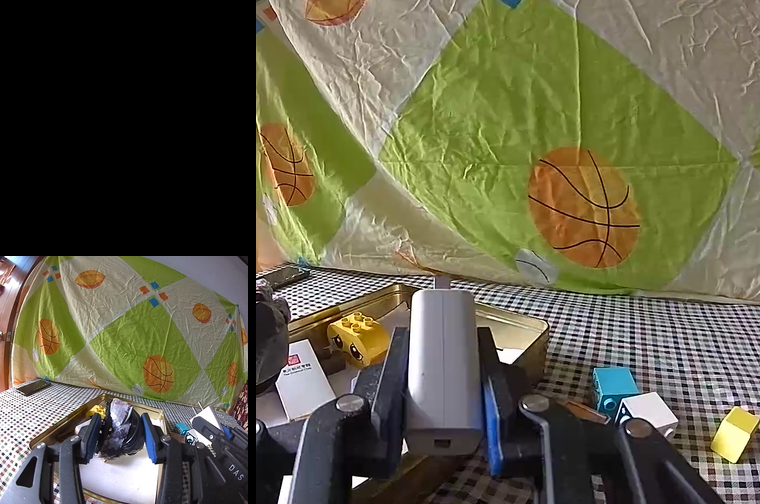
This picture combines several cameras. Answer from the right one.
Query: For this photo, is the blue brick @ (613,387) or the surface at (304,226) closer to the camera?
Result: Pretty sure it's the blue brick @ (613,387).
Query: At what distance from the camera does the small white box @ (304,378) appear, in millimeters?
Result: It's roughly 210 mm from the lens.
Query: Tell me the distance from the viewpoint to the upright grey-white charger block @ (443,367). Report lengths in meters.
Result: 0.090 m.
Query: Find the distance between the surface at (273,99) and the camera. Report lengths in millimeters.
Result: It's 484 mm away.
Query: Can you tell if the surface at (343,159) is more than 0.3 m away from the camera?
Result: yep
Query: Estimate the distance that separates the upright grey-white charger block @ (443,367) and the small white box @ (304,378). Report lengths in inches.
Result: My estimate is 7.4 in.
